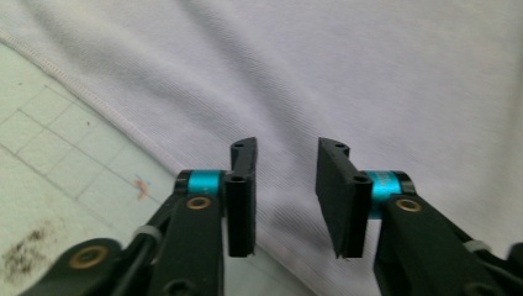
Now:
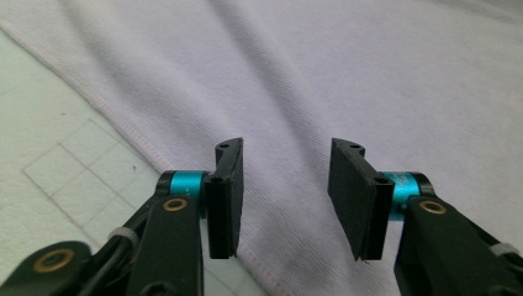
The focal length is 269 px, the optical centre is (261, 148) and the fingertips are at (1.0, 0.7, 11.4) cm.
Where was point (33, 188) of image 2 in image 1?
[1, 148]
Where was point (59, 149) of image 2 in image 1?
[20, 114]
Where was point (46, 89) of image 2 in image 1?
[2, 63]
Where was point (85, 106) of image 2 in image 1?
[39, 74]
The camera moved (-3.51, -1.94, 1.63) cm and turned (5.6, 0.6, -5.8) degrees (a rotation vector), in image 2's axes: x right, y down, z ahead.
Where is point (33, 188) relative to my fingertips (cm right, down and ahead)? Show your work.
Match in image 1: (1, 148)
Lens distortion: small
Corrected for the turn = (1, 148) rotated by (-5.6, -0.6, 5.8) degrees = (-4, 148)
Disparity in y = 148 - 188 = -40 px
Pixels from centre = 148 - 148 = 0 px
Depth = (focal length × move down - pixels from centre × move ahead) / disparity = (269 × (-1.94) - 0 × 1.63) / (-40) = (-521.86 - 0) / (-40) = -521.86 / (-40) = 13.0 cm
Right of the camera = (x - centre x) × depth / focal length = (33 - 261) × 13.0 / 269 = -11.0 cm
Down from the camera = (y - centre y) × depth / focal length = (188 - 148) × 13.0 / 269 = 1.9 cm
Offset = (right, down, depth) - fingertips = (-11.0, 1.9, 13.0) - (1.0, 0.7, 11.4) = (-12.0, 1.2, 1.6) cm
If I closed now, would that point be between the fingertips? no
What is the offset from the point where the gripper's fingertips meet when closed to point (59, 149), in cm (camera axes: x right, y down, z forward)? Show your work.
Match in image 1: (20, 114)
Lens distortion: small
Corrected for the turn = (20, 114) rotated by (-5.6, -0.6, 5.8) degrees = (21, 116)
Disparity in x = 21 - 59 = -38 px
Pixels from centre = 21 - 261 = -240 px
Depth = (focal length × move right - pixels from centre × move ahead) / disparity = (269 × (-3.51) - (-240) × 1.63) / (-38) = (-944.19 - (-391.2)) / (-38) = -552.99 / (-38) = 14.6 cm
Right of the camera = (x - centre x) × depth / focal length = (59 - 261) × 14.6 / 269 = -11.0 cm
Down from the camera = (y - centre y) × depth / focal length = (149 - 148) × 14.6 / 269 = 0.1 cm
Offset = (right, down, depth) - fingertips = (-11.0, 0.1, 14.6) - (1.0, 0.7, 11.4) = (-12.0, -0.6, 3.2) cm
If I closed now, would that point be between the fingertips? no
